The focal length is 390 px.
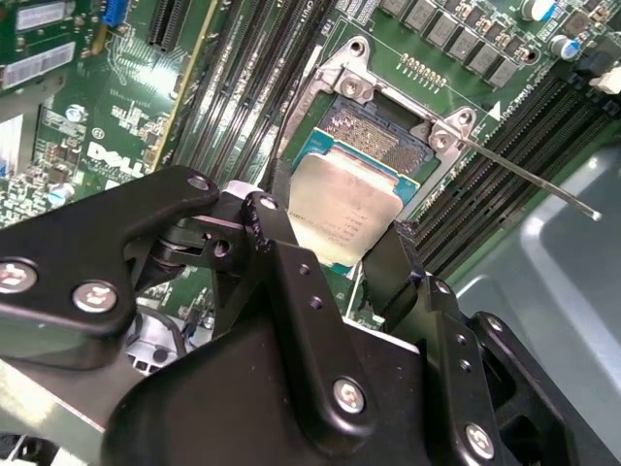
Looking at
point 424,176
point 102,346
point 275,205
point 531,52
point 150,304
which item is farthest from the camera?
point 150,304

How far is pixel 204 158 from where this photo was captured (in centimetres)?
17.7

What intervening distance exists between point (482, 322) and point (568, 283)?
8.2 cm

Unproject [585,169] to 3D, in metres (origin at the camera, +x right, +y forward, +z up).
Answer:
(0.130, 0.178, 0.029)

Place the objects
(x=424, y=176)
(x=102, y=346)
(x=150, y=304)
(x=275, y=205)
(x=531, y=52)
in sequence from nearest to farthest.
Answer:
(x=102, y=346)
(x=275, y=205)
(x=531, y=52)
(x=424, y=176)
(x=150, y=304)

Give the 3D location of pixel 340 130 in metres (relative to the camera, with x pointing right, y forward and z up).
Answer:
(0.014, 0.167, 0.044)

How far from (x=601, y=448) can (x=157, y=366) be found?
10.56 inches

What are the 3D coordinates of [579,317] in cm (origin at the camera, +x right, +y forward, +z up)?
(10.9, 15.3, -3.5)

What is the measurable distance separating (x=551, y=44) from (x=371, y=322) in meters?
0.172

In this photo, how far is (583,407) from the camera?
137mm

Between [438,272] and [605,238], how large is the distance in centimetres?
7.9

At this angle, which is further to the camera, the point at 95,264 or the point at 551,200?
the point at 551,200

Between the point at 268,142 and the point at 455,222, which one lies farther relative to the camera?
the point at 455,222

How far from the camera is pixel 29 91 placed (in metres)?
0.120

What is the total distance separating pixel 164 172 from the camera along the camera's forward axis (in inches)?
3.94

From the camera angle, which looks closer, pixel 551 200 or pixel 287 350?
pixel 287 350

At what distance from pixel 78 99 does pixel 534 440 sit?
199mm

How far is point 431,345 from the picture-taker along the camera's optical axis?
0.092 metres

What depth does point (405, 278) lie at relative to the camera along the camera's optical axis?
5.06 inches

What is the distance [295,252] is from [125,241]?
0.036m

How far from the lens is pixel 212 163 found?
0.178m

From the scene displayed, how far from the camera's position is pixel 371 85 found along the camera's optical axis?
0.503 feet

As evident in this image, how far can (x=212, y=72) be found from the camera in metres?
0.154
